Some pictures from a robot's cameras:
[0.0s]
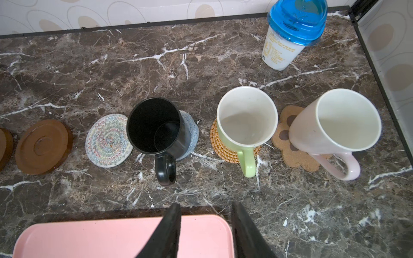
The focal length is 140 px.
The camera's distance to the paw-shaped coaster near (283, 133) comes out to 29 centimeters.
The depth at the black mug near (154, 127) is 28 centimeters.
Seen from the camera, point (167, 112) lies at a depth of 26 centimeters.
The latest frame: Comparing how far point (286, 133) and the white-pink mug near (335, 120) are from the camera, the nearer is the white-pink mug near (335, 120).
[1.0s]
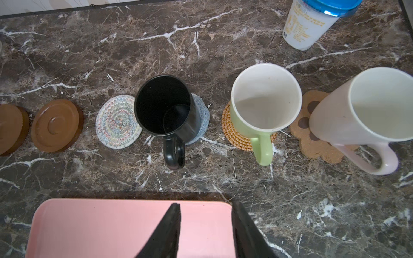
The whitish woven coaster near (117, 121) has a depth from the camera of 30 centimeters.
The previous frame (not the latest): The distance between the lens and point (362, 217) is 26 centimeters.
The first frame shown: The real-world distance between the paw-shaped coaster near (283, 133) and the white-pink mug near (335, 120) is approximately 8 centimeters.
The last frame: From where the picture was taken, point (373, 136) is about 16 centimeters away.
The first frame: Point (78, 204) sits 28 centimeters from the camera.
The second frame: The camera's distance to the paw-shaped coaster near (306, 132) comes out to 26 centimeters.
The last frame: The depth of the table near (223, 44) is 32 centimeters.
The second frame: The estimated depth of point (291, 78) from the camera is 18 centimeters.
